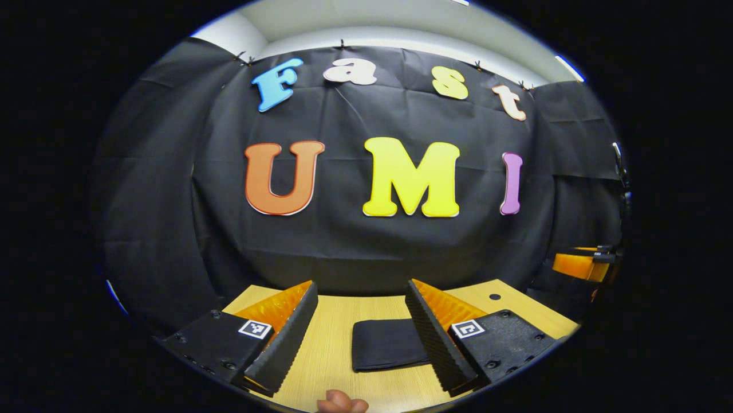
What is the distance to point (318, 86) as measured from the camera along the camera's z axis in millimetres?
537

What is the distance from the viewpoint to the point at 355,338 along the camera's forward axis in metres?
0.360

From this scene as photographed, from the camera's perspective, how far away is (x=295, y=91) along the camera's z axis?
1.751 ft

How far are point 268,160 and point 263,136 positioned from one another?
0.385 ft

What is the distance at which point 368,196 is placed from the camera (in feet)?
1.854

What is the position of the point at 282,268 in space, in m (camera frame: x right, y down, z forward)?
(-0.298, 0.237, 0.571)

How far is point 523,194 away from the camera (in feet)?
1.937

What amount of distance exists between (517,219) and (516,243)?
0.126m

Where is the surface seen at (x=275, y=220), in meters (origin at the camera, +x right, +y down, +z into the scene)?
(-0.302, 0.040, 0.556)

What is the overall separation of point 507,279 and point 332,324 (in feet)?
2.692

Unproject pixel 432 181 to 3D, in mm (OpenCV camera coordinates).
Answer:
(221, -107, 572)

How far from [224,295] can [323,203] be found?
2.342ft

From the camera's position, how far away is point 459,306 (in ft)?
0.261

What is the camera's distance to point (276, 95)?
1.750 feet

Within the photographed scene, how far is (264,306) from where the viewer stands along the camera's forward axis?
0.080 metres

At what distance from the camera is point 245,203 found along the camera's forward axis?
0.549 m

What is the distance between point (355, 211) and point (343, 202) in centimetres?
5.2
